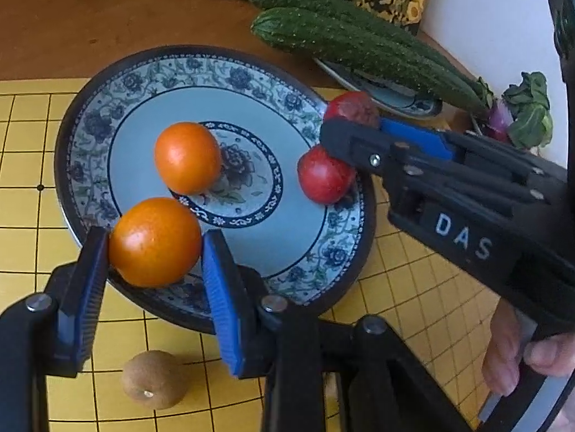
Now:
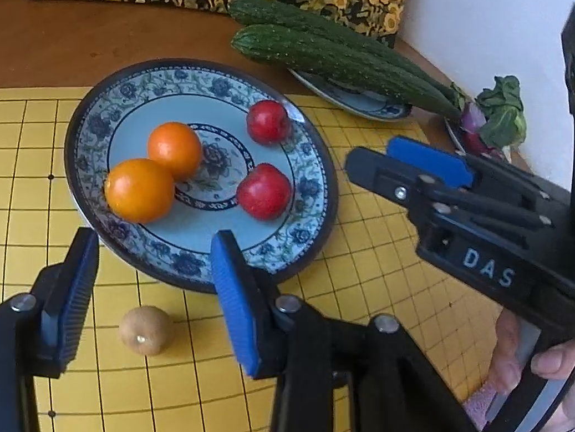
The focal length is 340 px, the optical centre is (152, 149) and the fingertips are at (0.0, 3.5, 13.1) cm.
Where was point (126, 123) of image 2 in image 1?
[130, 122]
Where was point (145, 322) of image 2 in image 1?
[153, 374]
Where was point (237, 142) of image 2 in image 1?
[261, 143]
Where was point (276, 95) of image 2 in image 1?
[303, 88]
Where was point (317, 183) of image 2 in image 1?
[352, 192]
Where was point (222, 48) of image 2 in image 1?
[239, 35]
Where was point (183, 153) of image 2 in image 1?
[198, 157]
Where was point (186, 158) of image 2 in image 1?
[201, 164]
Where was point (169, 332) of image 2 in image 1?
[181, 384]
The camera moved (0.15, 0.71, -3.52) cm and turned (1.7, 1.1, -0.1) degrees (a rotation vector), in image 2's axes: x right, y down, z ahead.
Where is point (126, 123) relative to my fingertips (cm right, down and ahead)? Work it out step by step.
Same point in image 1: (130, 122)
Lens distortion: small
With the camera's turn undone = (130, 122) rotated by (-1.7, -1.1, 0.1) degrees = (124, 132)
Shift in y = 132 − 123 = 9 px, too small to triangulate
Depth ≈ 22.2 cm
Right of the camera = (x − centre x) × depth / focal length = (126 − 152) × 22.2 / 340 = -1.7 cm
Down from the camera = (y − centre y) × depth / focal length = (123 − 149) × 22.2 / 340 = -1.7 cm
From the fingertips = (right, down, depth) − fingertips = (-1.7, -1.7, 22.2) − (0.0, 3.5, 13.1) = (-1.7, -5.2, 9.1) cm
Between the fingers? no
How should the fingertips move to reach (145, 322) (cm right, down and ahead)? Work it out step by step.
Same point in image 1: (153, 374)
Lens distortion: too large to triangulate
Depth ≈ 13.2 cm
Right of the camera ≈ -0.3 cm
Down from the camera ≈ 7.4 cm
From the fingertips = (right, down, depth) − fingertips = (-0.3, 7.4, 13.2) − (0.0, 3.5, 13.1) = (-0.3, 3.9, 0.1) cm
Between the fingers? no
